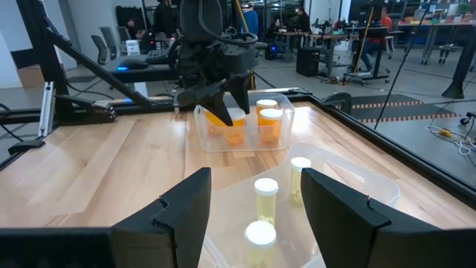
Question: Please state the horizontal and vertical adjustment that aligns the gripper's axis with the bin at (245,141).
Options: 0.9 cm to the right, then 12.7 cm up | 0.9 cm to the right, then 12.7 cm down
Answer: 0.9 cm to the right, then 12.7 cm down

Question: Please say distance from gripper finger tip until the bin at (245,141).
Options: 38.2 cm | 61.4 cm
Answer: 38.2 cm

